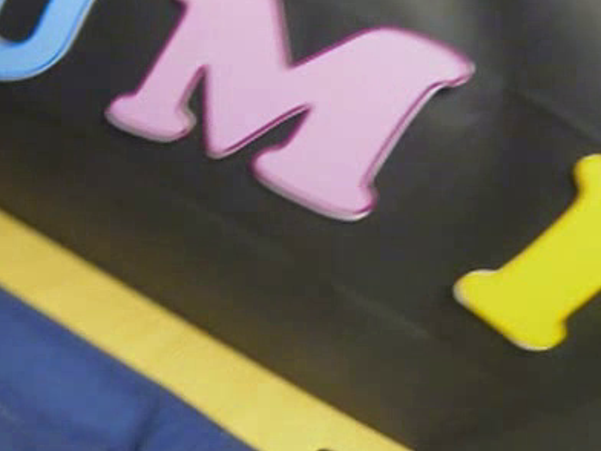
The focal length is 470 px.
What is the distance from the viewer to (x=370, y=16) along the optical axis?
52.3 cm

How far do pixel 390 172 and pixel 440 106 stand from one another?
0.411ft

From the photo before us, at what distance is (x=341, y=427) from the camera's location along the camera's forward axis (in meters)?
0.63

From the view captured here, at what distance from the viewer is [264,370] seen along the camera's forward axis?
68.0cm

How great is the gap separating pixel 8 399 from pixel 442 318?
0.54 metres

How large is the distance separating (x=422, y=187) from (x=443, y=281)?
0.451 ft

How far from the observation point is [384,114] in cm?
55.7

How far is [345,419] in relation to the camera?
65.5 centimetres

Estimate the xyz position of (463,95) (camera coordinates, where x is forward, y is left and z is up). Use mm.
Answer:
(523, -217, 195)

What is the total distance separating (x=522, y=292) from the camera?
55.5 centimetres

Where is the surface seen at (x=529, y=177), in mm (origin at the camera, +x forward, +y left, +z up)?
(522, -300, 91)

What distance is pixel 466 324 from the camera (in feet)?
1.93

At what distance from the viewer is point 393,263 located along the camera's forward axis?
60.4 cm

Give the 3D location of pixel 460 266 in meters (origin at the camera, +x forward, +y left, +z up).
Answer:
(0.577, -0.213, -0.046)

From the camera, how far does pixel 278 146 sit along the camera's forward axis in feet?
1.99
